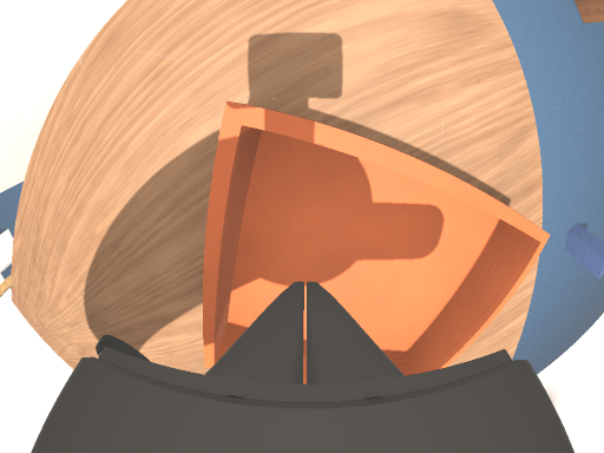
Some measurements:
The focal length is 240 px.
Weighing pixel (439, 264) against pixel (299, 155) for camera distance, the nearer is pixel (299, 155).
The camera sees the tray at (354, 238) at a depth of 12.1 centimetres.
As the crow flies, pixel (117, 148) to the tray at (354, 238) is 14.5 centimetres.
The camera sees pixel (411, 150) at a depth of 10.2 centimetres.
